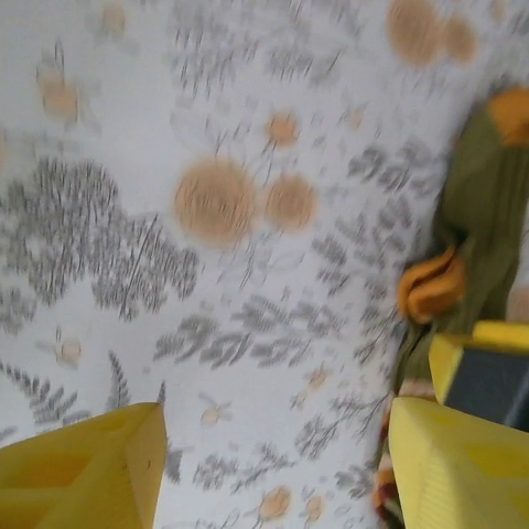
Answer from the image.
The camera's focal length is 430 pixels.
the fern-print cloth at pixel column 69, row 303 separation from fingertips = 12.2 cm.
